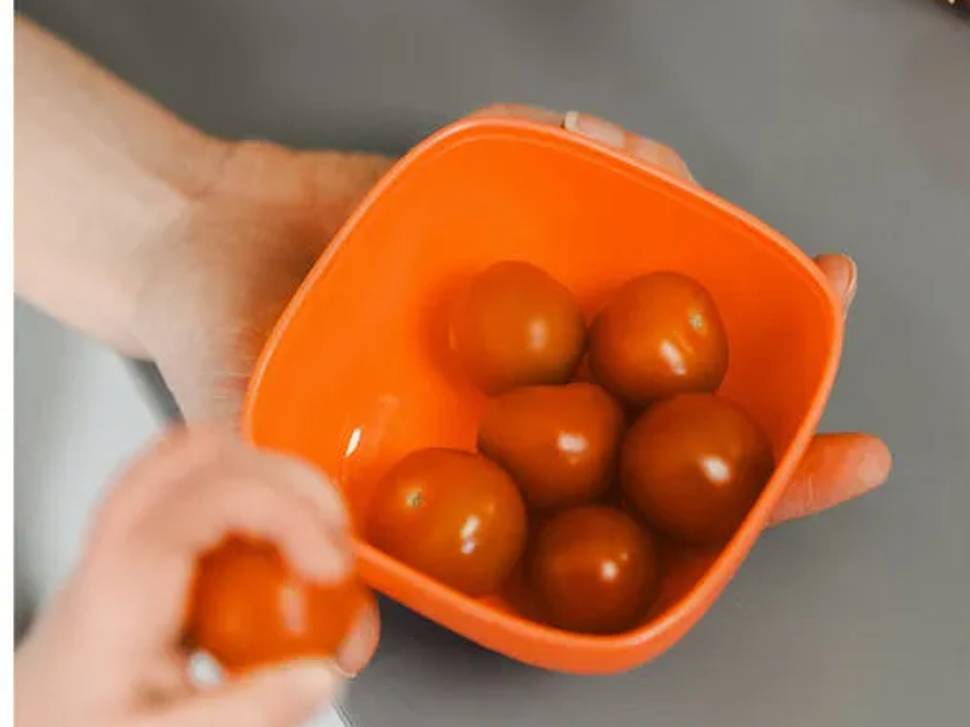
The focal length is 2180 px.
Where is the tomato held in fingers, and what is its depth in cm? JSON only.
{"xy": [266, 609], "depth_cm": 40.8}
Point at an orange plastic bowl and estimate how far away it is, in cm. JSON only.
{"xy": [578, 236], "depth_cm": 51.0}
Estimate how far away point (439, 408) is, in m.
0.51
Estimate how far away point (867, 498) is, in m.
0.50
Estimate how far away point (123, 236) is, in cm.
54.6
